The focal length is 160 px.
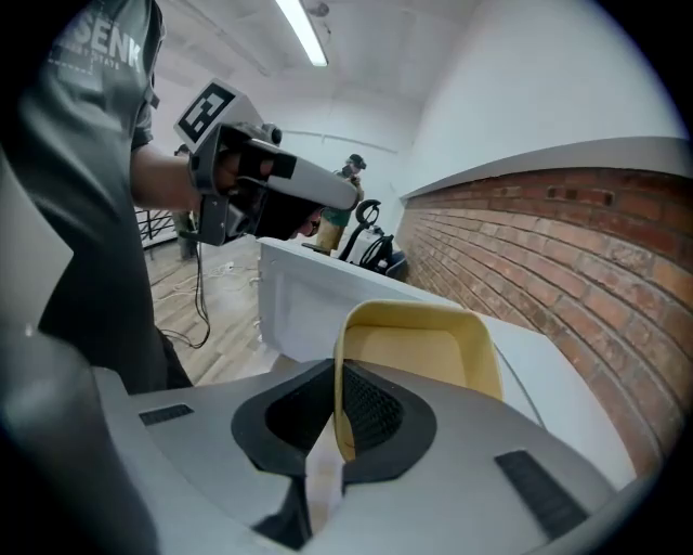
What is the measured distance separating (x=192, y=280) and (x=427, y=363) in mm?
2017

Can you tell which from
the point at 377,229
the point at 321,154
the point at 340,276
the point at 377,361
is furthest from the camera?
the point at 321,154

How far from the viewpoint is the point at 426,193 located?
152.6 centimetres

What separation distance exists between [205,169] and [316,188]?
0.087 metres

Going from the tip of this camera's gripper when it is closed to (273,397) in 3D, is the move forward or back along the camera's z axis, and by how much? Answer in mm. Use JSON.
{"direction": "back", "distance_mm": 45}

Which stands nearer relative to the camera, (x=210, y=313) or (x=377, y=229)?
(x=210, y=313)

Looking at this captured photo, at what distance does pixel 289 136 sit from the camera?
230.7 centimetres

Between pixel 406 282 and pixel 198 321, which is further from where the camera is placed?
pixel 406 282

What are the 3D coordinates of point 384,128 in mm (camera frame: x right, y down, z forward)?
(681, -2446, 2083)

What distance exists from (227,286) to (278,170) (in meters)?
1.734

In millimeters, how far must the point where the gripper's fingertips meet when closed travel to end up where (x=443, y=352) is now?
121

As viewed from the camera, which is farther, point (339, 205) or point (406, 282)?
point (406, 282)

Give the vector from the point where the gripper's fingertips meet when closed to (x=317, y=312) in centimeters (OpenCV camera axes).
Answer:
(-3.6, 0.5, 16.2)

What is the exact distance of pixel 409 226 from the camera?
1870 millimetres

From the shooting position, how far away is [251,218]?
15.2cm

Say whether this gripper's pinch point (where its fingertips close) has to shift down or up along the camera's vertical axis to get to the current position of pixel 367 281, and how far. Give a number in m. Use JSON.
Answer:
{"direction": "up", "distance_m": 0.049}

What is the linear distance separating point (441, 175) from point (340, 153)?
215.6 centimetres

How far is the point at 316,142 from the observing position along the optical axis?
2.316m

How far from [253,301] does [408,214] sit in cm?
216.9

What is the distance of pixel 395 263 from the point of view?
57.17 inches

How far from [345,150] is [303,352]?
9.945ft

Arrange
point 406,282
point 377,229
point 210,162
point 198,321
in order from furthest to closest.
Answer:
point 377,229
point 406,282
point 198,321
point 210,162

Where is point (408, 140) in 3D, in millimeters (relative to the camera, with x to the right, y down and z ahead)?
(1066, -2241, 2096)

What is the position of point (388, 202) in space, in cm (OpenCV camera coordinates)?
(74.5, -125.9, 252.2)

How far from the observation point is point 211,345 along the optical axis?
907 millimetres

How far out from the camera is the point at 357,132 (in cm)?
217.3

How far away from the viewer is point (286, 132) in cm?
229.2
